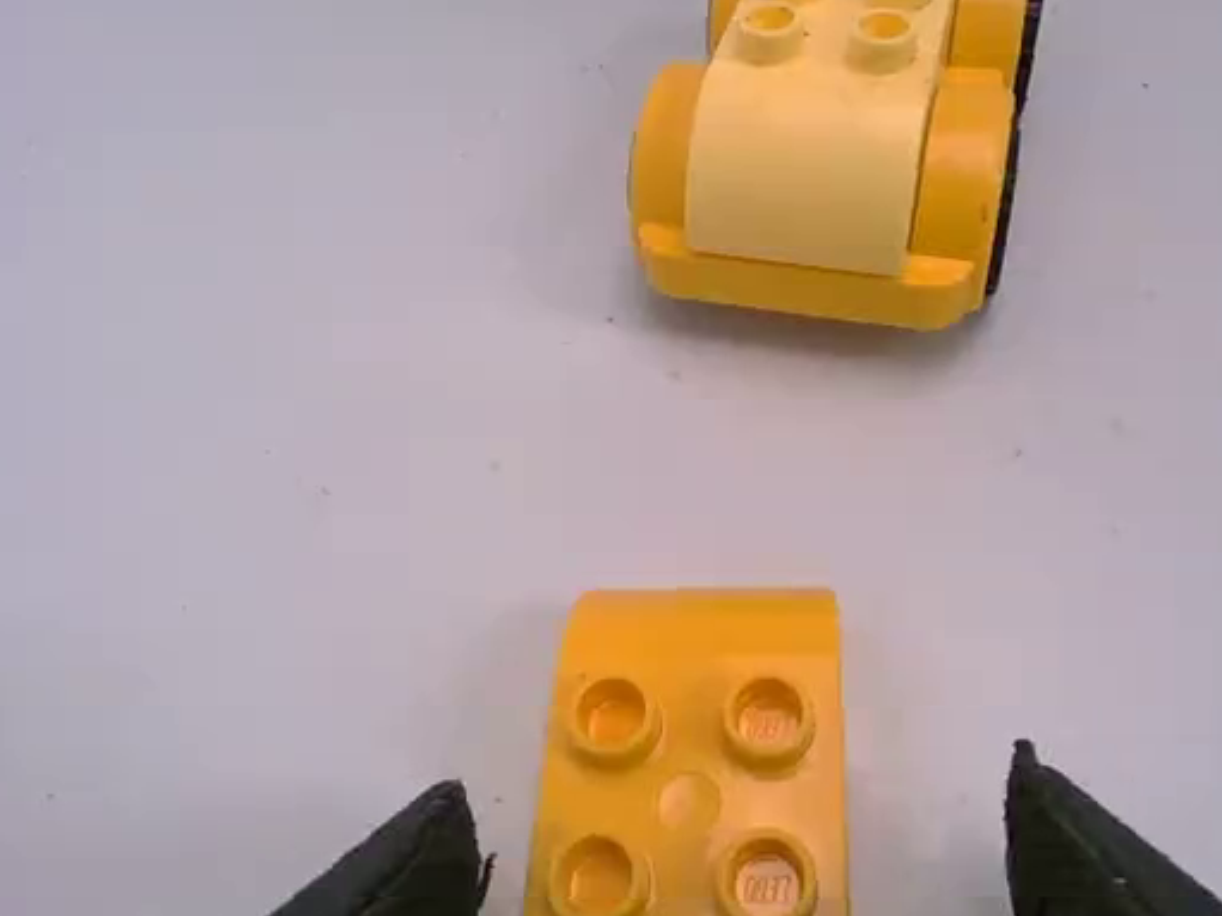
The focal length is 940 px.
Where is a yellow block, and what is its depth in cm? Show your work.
Pixel: (685, 907)
Edges: (536, 820), (842, 820)
Size in the image = 842 − 536 = 306 px
True size ≈ 3.0 cm
Depth = focal length × true size / size in the image = 940 × 3.0 / 306 = 9.2 cm
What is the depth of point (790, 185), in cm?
12.9
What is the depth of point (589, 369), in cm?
15.3
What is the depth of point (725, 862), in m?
0.09
